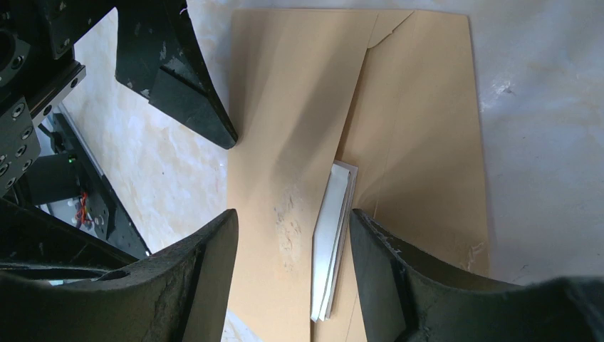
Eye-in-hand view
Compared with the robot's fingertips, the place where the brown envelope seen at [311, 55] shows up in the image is higher.
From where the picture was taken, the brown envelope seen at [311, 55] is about 14.8 cm away.
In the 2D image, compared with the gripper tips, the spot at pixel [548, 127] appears higher.
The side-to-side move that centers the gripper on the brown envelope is 0.9 cm to the right.
